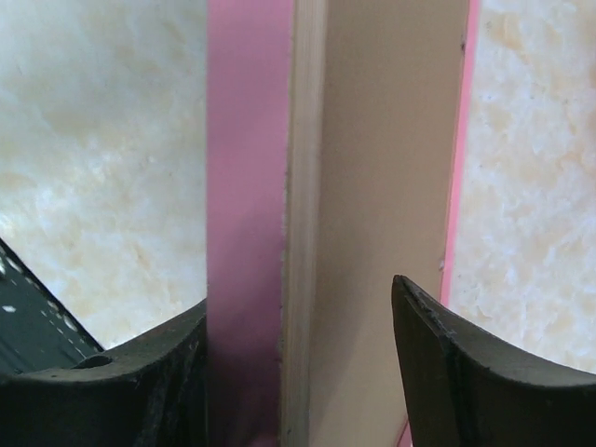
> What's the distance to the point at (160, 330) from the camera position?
Approx. 9.5cm
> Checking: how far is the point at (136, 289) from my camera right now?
Approx. 32.5cm
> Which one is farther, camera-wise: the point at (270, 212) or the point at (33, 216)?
The point at (33, 216)
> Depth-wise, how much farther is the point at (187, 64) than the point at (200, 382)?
Approx. 21.3cm
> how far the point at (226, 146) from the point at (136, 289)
Approx. 26.9cm
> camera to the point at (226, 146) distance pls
Approx. 9.0cm
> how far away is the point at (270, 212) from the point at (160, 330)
Approx. 3.7cm
